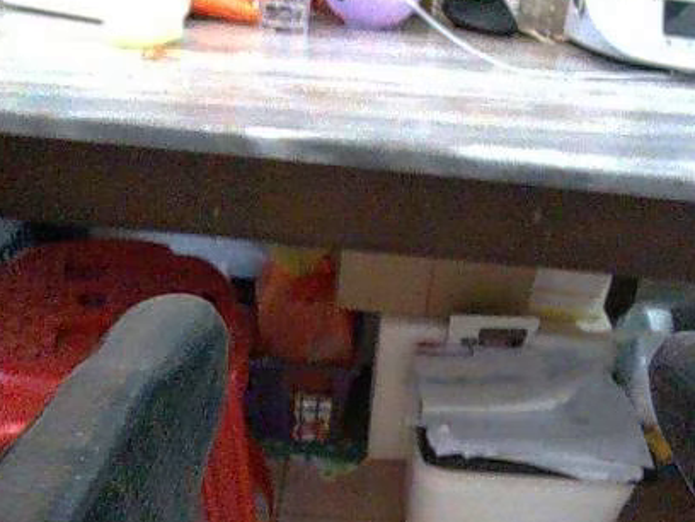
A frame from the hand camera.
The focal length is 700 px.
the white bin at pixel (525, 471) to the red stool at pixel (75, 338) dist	54.1 centimeters
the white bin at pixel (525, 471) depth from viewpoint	83.9 centimeters
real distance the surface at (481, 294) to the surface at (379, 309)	15.1 centimeters
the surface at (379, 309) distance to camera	100.7 centimeters
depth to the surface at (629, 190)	43.9 centimeters
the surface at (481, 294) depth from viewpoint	100.3 centimeters
